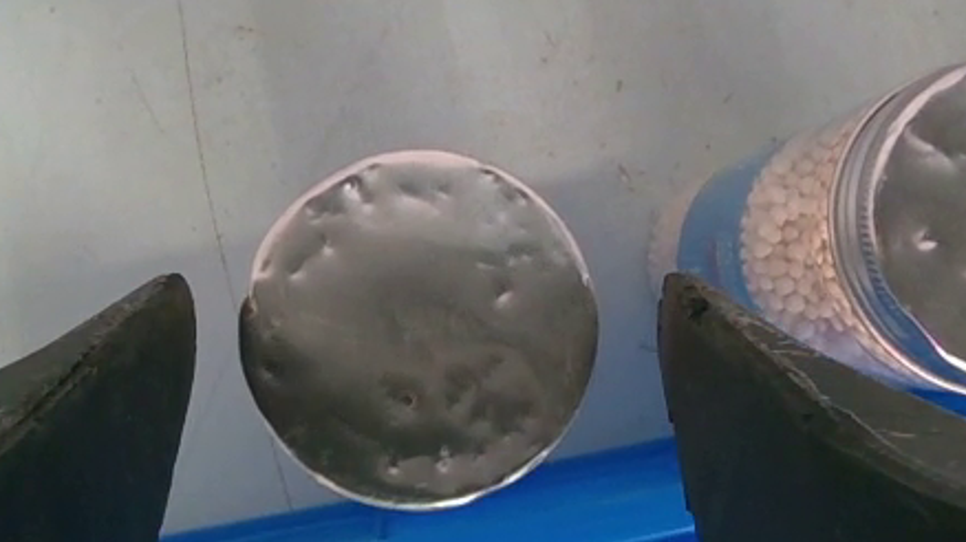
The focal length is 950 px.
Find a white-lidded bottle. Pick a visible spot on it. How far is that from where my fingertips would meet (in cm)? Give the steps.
Where the fingertips would meet: at (424, 297), depth: about 14.9 cm
White-lidded bottle: at (417, 316), depth: about 14.7 cm
Forward = object depth - fingertip depth = 14.7 - 14.9 = -0.2 cm
Right of the fingertips: about -0.1 cm
Down from the fingertips: about 0.3 cm
Straight-line distance = sqrt(forward^2 + right^2 + down^2) = sqrt((-0.2)^2 + (-0.1)^2 + 0.3^2) = 0.4 cm
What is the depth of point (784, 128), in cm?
30.7
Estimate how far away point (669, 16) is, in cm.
31.0
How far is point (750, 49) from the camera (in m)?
0.310
